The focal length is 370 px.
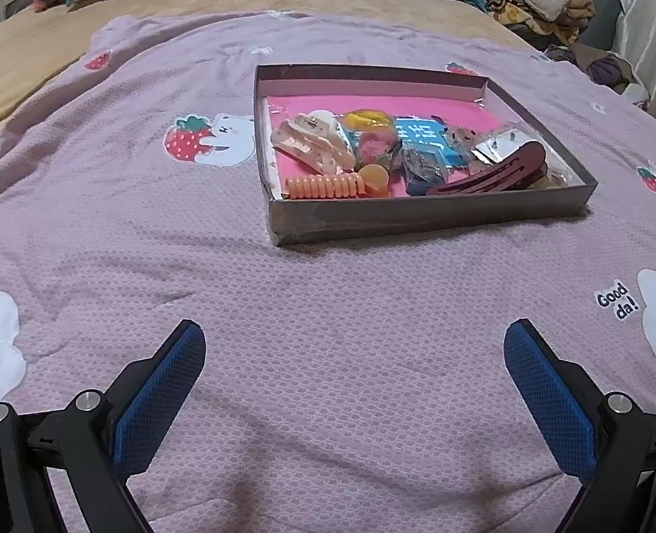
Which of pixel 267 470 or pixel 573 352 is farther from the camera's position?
pixel 573 352

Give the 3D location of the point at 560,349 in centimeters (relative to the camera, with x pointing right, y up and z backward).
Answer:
(15.4, -6.1, -20.9)

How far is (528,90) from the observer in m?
0.478

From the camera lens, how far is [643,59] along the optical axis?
109.8cm

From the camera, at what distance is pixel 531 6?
4.052 feet

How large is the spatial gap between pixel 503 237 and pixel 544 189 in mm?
55

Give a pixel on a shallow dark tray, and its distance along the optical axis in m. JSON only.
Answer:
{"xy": [431, 217], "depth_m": 0.254}

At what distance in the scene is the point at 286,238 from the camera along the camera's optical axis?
0.243 meters

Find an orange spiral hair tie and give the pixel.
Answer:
(326, 188)

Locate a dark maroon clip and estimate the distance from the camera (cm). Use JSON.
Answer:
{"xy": [500, 173], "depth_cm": 26.4}

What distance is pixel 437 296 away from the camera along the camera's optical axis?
231 mm

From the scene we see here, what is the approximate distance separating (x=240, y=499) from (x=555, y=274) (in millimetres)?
264

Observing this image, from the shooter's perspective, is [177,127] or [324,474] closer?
[324,474]

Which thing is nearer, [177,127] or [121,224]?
[121,224]

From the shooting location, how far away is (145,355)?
0.187 m

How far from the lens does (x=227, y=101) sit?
0.361m

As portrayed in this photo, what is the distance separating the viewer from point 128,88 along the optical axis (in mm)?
350

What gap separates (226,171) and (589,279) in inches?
12.49

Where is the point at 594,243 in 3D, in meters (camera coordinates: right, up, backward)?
(0.245, 0.015, -0.275)

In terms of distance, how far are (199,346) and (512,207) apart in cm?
25.4
